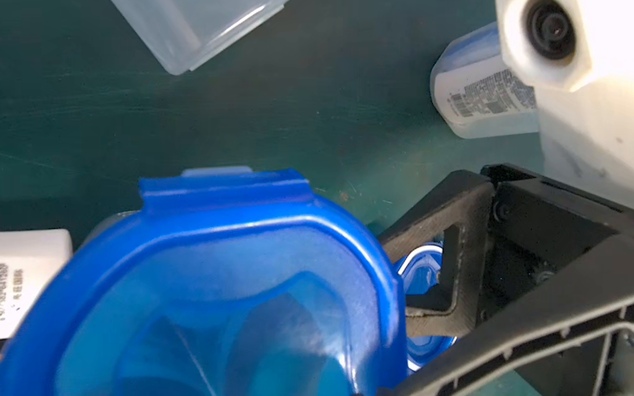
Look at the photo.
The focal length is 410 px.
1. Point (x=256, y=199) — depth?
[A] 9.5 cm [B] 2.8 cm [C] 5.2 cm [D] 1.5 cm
A
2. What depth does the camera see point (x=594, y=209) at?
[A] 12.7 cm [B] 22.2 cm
A
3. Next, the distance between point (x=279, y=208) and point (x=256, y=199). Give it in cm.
0.6 cm
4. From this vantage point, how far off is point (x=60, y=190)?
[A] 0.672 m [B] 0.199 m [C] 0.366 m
B
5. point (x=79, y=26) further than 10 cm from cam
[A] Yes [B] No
A
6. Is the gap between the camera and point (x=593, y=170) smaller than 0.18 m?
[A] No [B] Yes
B
